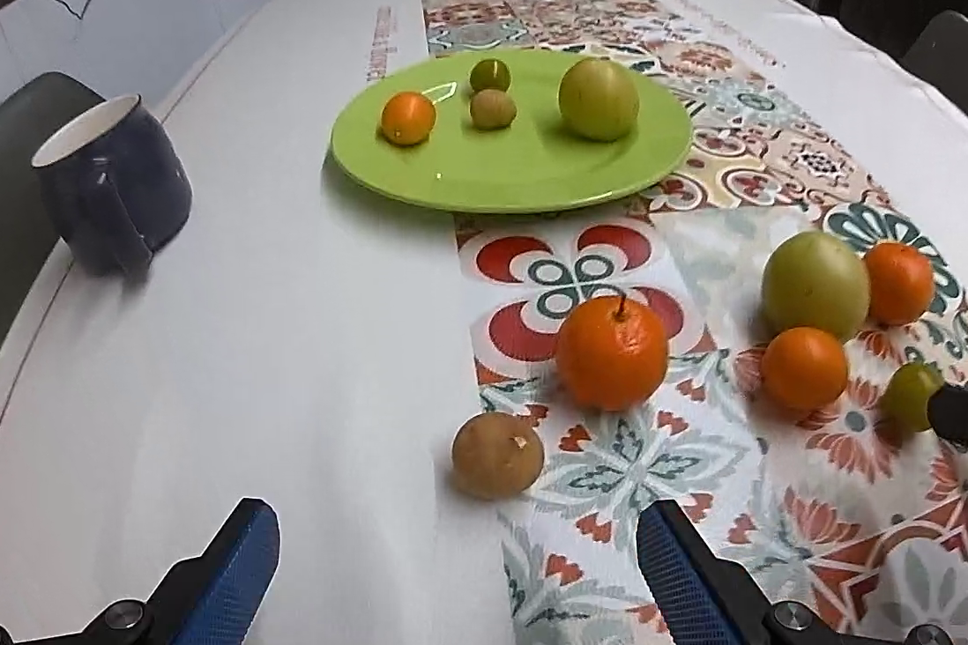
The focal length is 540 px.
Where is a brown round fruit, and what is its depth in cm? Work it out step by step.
Position in the image: (495, 454)
Edges: (451, 455), (543, 455)
Size in the image = 543 - 451 = 92 px
Physical size ≈ 2.8 cm
Distance from the camera = focal length × physical size / size in the image = 540 × 2.8 / 92 = 16.4 cm
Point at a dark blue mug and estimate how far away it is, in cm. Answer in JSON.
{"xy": [113, 179], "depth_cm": 23.8}
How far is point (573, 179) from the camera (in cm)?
26.5
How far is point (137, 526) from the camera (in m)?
0.179
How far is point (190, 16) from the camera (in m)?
1.329
